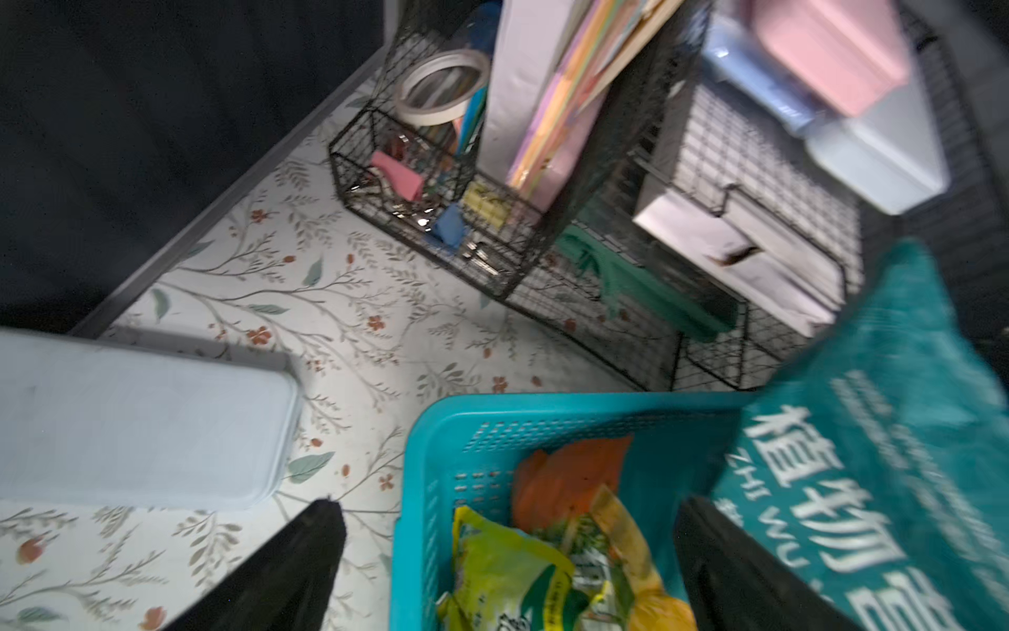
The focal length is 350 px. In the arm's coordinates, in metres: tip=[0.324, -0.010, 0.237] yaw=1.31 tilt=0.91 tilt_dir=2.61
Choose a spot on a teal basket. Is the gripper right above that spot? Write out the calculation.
Teal basket: at (474, 435)
Going straight down, the gripper lands at: (433, 491)
Offset right in the image ≈ 0.031 m
Offset up in the image ≈ 0.033 m
Image right, in the arm's axes = (cos(yaw), sin(yaw)) = (cos(1.31), sin(1.31)) = (0.258, 0.966)
Image up, in the arm's axes = (-sin(yaw), cos(yaw)) = (-0.966, 0.258)
Move = offset right × image right + offset up × image up = 0.031 × (0.258, 0.966) + 0.033 × (-0.966, 0.258) = (-0.024, 0.038) m
Target = tip + move = (0.324, -0.010) + (-0.024, 0.038) = (0.300, 0.028) m
Distance to move = √((-0.024)² + 0.038²) = 0.045 m
Lined up (within 0.02 m)? 0.045 ≥ 0.02, so no
